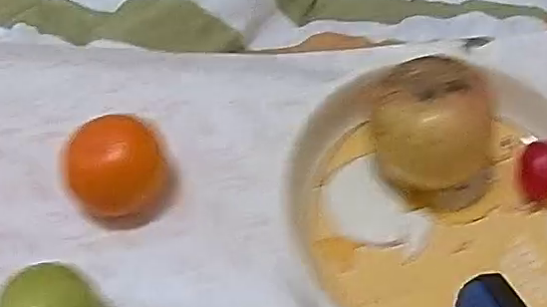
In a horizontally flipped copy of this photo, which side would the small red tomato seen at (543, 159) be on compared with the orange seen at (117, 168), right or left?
left

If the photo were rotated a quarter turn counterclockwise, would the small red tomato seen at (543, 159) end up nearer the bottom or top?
top

